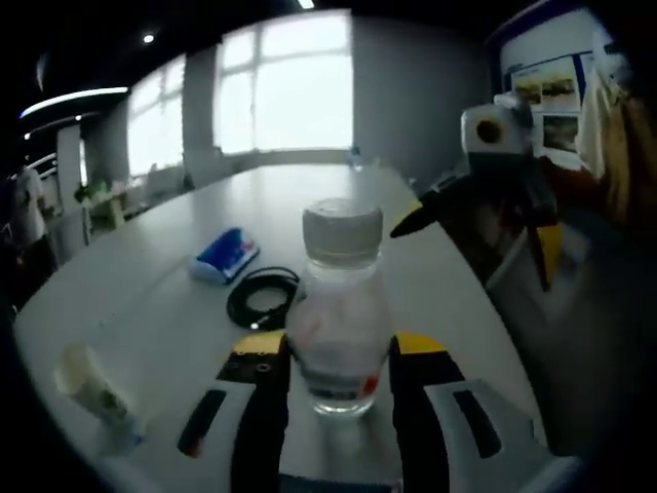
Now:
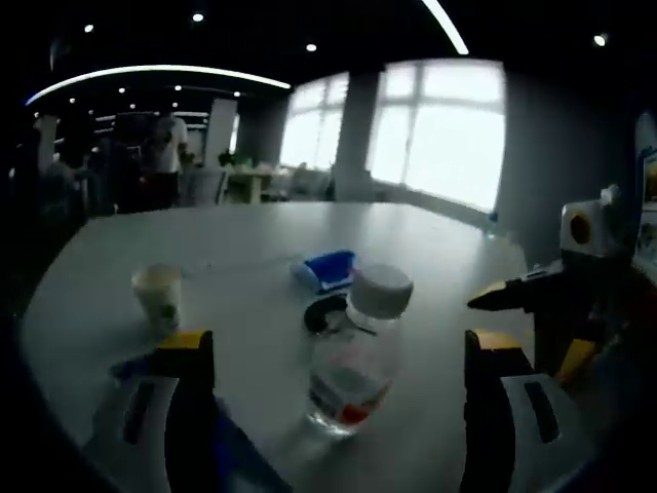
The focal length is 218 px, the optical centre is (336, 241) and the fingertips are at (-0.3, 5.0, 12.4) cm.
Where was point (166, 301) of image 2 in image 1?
[97, 388]
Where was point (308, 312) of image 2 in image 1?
[229, 309]
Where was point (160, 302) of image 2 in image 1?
[94, 393]
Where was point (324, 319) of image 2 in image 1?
[249, 308]
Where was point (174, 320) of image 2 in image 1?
[119, 407]
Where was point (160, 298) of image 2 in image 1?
[90, 388]
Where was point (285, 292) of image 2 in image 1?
[194, 300]
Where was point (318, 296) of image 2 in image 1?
[228, 286]
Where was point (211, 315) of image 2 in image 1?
[142, 369]
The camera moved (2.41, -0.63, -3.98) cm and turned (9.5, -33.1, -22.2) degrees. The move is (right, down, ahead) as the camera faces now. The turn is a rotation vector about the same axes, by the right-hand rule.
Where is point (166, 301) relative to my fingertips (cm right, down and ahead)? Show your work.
In image 1: (97, 388)
Lens distortion: too large to triangulate
Estimated depth: about 19.1 cm
Right of the camera: about -20.0 cm
Down from the camera: about 7.1 cm
Offset = (right, down, depth) - fingertips = (-20.0, 7.1, 19.1) - (-0.3, 5.0, 12.4) = (-19.7, 2.1, 6.7) cm
Between the fingers? no
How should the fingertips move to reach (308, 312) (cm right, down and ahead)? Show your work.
In image 1: (229, 309)
Lens distortion: too large to triangulate
Estimated depth: about 32.6 cm
Right of the camera: about -4.5 cm
Down from the camera: about 11.2 cm
Offset = (right, down, depth) - fingertips = (-4.5, 11.2, 32.6) - (-0.3, 5.0, 12.4) = (-4.2, 6.2, 20.2) cm
Between the fingers? no
